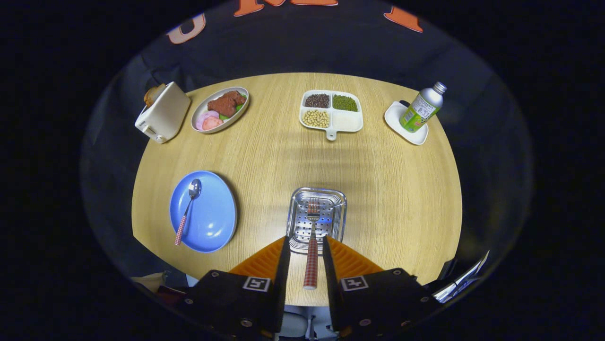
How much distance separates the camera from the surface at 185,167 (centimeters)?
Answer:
About 33.1 cm
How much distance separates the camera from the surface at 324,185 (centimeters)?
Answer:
About 30.0 cm
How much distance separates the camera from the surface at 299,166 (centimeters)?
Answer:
About 31.8 cm
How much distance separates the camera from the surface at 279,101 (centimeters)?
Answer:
About 38.8 cm
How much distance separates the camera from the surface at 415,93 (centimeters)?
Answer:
About 40.0 cm
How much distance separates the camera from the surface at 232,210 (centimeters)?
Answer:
About 28.1 cm
